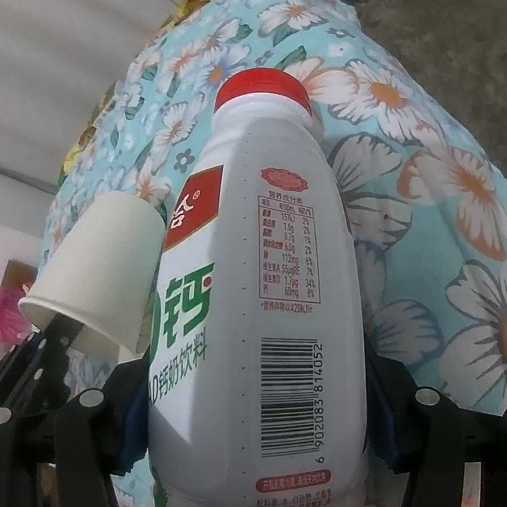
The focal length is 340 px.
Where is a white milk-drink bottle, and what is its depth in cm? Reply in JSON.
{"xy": [259, 409], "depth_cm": 7.6}
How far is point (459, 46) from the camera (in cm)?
59.6
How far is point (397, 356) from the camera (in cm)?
10.5
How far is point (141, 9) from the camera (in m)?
0.810
